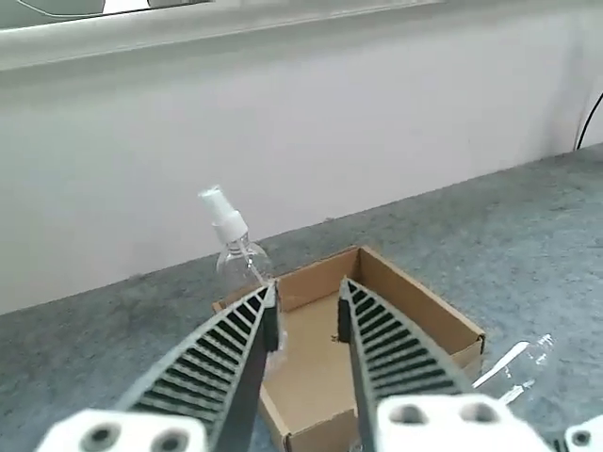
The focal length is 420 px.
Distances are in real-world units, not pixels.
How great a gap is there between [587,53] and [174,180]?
699 mm

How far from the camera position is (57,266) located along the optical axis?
1.822 feet

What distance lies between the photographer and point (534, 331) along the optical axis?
0.398 meters

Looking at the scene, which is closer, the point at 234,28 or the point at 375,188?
the point at 234,28

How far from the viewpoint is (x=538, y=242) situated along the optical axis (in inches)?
20.47

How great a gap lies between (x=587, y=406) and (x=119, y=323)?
0.464 m

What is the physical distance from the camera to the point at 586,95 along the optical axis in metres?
0.746

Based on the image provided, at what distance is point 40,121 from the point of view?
0.480m

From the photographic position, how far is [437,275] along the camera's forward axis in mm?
497

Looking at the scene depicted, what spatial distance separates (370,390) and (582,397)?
1.089ft

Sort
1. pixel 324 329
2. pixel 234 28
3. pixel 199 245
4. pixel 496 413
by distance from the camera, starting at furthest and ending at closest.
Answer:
pixel 199 245, pixel 234 28, pixel 324 329, pixel 496 413

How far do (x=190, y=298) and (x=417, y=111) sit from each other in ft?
1.392

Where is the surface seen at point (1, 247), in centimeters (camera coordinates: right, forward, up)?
(-36.9, 52.3, -2.6)

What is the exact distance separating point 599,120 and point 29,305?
0.983 metres

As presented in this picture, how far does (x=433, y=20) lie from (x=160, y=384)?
0.627 m

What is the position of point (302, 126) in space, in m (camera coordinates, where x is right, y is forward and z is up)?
(0.002, 0.590, 0.138)

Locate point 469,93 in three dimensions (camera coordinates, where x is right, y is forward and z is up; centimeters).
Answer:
(26.0, 66.0, 20.5)

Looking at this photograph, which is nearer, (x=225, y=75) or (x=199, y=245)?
(x=225, y=75)

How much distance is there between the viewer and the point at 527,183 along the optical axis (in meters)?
0.657

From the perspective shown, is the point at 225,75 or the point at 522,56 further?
the point at 522,56

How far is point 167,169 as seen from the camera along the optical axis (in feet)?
1.810

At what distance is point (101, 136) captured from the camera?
509mm

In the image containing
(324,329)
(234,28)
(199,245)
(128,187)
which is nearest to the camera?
(324,329)
